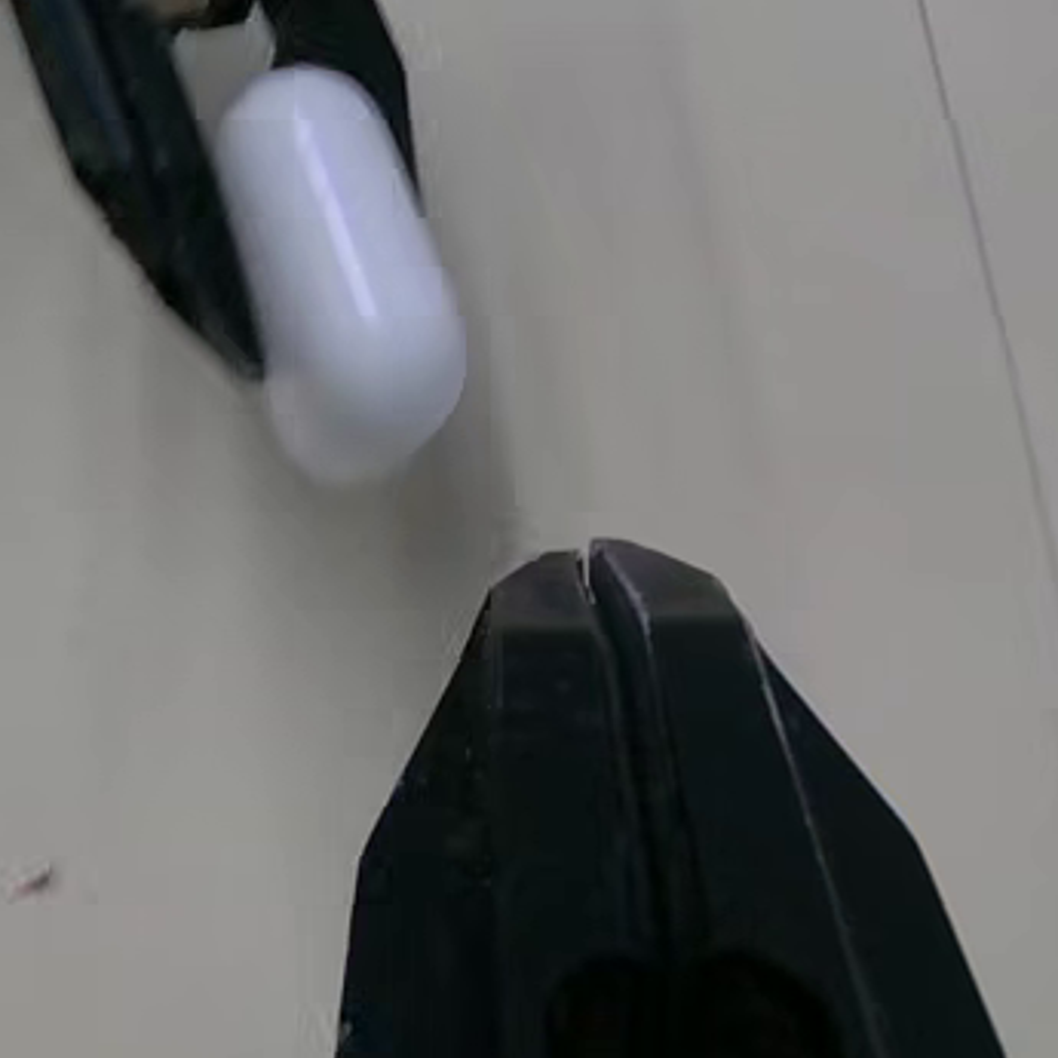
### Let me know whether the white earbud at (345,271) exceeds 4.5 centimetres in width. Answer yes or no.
No.

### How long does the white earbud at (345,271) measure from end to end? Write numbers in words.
Five centimetres.

